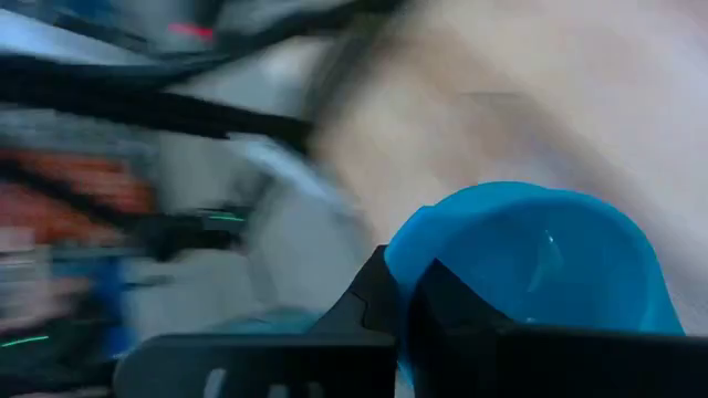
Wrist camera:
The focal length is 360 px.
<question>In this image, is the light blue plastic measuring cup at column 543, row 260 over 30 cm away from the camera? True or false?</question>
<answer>False.</answer>
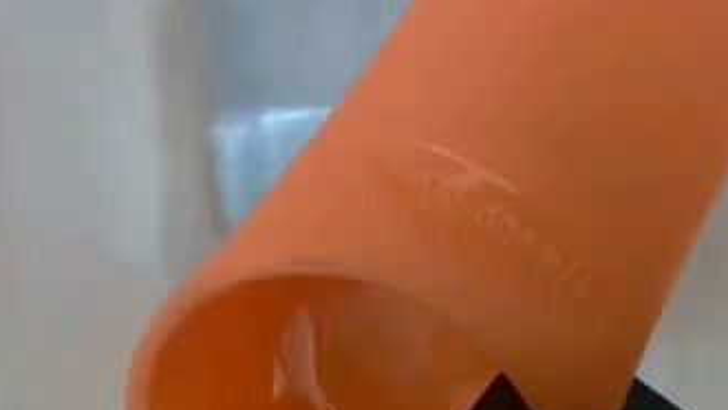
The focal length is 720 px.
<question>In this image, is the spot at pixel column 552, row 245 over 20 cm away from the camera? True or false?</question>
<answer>False.</answer>
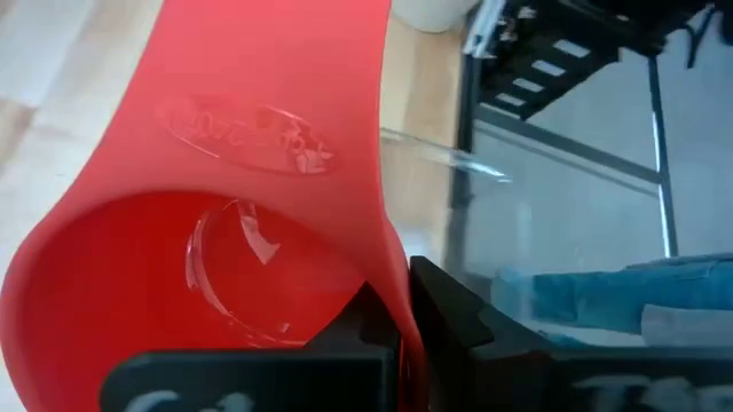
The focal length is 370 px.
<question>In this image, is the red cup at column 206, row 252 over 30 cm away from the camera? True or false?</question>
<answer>False.</answer>
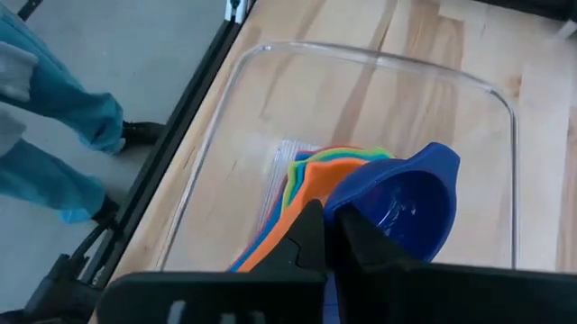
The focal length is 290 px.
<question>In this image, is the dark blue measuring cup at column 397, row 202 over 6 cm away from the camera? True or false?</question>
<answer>True.</answer>
